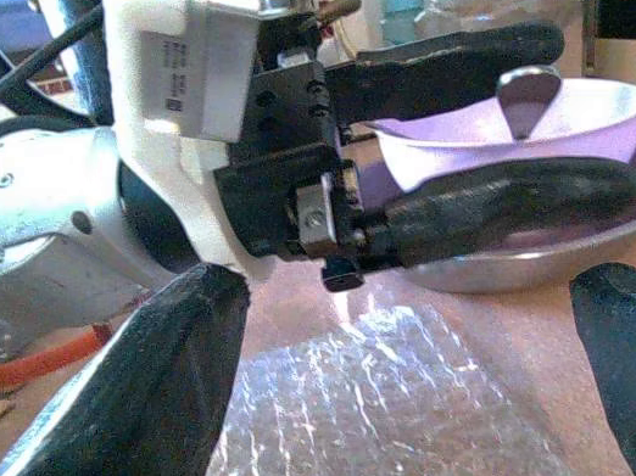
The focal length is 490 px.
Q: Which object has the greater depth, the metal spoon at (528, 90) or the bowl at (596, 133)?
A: My answer is the bowl.
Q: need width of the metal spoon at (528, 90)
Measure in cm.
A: Somewhere near 2.0 cm.
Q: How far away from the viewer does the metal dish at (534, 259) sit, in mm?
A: Estimated at 196 mm.
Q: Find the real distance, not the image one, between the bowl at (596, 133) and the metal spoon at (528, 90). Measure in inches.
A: Approximately 2.1 in.
